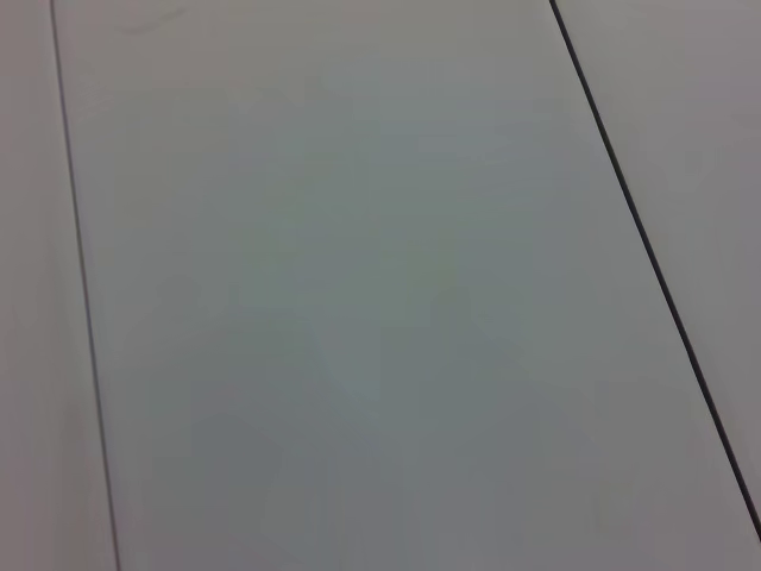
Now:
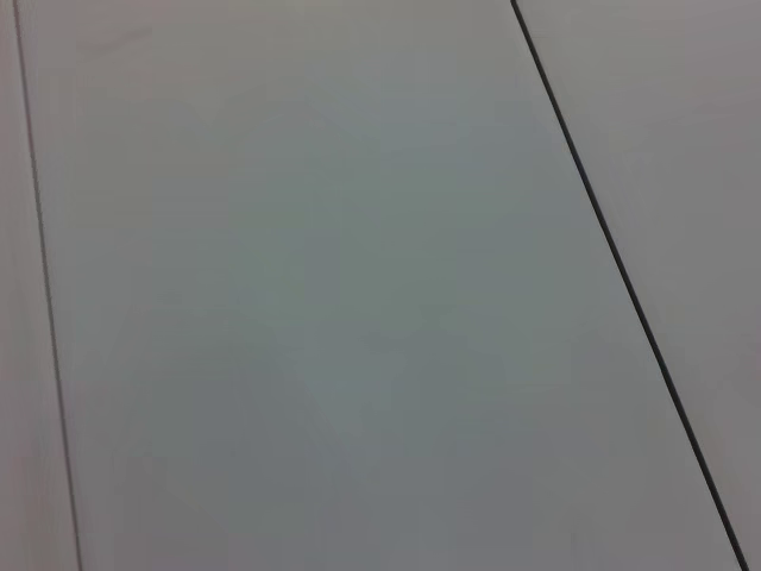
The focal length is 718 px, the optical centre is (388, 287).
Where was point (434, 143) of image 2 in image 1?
[472, 137]
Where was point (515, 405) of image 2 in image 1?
[547, 389]
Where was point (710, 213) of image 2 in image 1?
[740, 208]
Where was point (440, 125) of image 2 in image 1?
[478, 120]
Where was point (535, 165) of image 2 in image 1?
[570, 160]
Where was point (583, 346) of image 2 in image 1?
[613, 335]
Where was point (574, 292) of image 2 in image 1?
[606, 282]
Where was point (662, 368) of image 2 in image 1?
[691, 357]
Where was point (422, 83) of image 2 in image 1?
[461, 80]
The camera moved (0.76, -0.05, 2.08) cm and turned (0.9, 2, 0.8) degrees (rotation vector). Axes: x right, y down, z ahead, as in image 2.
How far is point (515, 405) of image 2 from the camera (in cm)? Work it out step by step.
Match in image 1: (547, 389)
Lens distortion: small
Without the rotation = (547, 389) rotated by (-0.9, -2, -0.8) degrees = (523, 398)
Disparity in x = 523 - 515 = 8 px, too small to triangulate
Estimated depth ≈ 39.9 cm
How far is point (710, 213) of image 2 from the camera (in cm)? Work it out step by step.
Match in image 1: (740, 208)
Lens distortion: small
Without the rotation = (740, 208) rotated by (-0.9, -2, -0.8) degrees = (708, 216)
Disparity in y = 216 - 213 = 3 px, too small to triangulate
Estimated depth ≈ 41.9 cm
